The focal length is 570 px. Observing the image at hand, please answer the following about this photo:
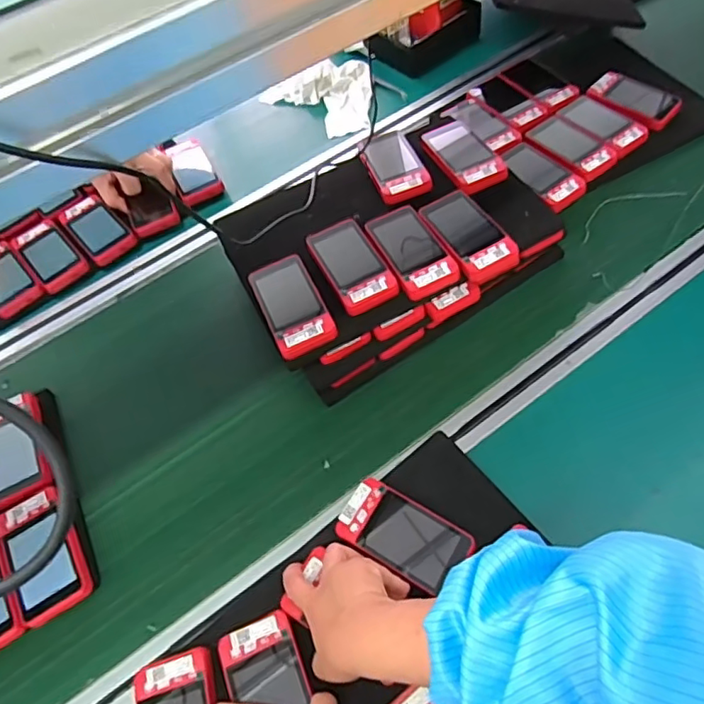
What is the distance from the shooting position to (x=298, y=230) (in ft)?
2.205

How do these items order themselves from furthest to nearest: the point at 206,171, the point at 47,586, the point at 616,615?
the point at 206,171 > the point at 47,586 > the point at 616,615

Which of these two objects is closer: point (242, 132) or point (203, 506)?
point (203, 506)

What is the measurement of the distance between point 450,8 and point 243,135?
1.258 feet

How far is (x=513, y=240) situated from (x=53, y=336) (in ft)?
1.879

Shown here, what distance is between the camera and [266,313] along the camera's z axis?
1.980 feet

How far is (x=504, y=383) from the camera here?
613mm

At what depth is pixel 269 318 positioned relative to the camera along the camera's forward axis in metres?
0.598

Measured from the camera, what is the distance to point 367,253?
61.9 cm

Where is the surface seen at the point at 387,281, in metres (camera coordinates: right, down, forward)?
(0.039, -0.075, 0.596)

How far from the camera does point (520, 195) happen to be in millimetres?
650

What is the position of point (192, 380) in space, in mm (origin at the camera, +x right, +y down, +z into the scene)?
(-222, 38, 822)

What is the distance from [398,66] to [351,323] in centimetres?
53.7

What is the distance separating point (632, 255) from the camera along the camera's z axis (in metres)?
0.669

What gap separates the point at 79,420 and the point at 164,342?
0.142 metres

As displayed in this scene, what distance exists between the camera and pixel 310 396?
0.644 meters

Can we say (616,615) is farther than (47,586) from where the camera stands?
No

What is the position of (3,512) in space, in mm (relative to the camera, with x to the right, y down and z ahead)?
(-351, 162, 608)

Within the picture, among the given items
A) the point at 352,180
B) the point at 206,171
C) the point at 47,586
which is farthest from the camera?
the point at 206,171

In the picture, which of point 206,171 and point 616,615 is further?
point 206,171

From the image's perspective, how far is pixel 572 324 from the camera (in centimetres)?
63.0

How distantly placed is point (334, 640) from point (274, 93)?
79.8cm

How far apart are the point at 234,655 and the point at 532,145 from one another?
67.7cm
